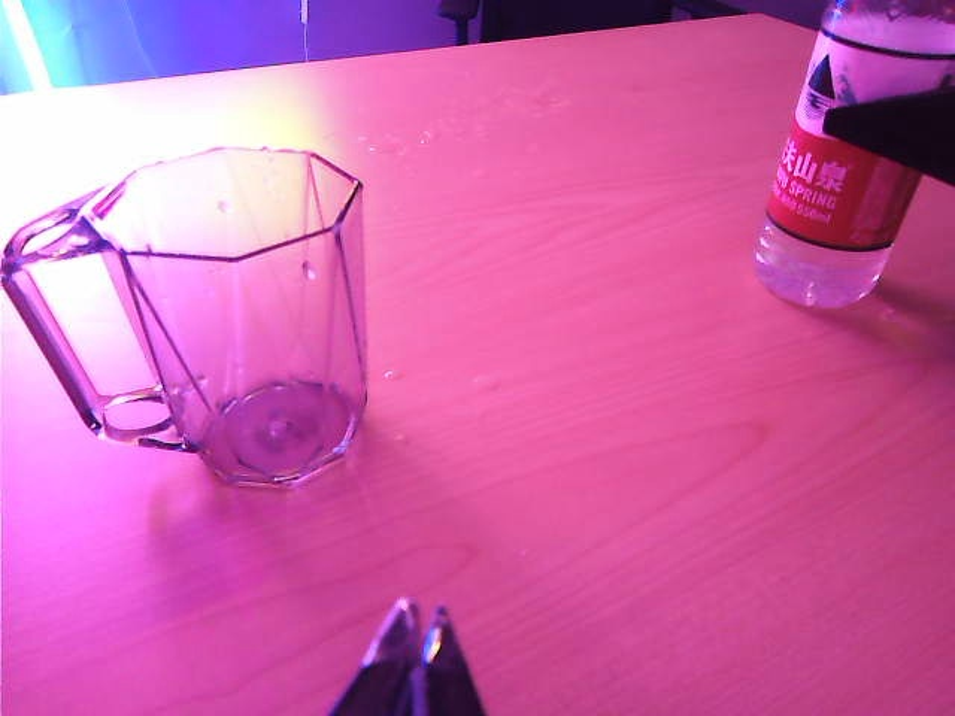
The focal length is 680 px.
How much do the fingers need to go left or right to get in line with the bottle?
Right by 17.2 cm
From the fingertips, how far forward (along the gripper axis) is the bottle?
25.4 cm
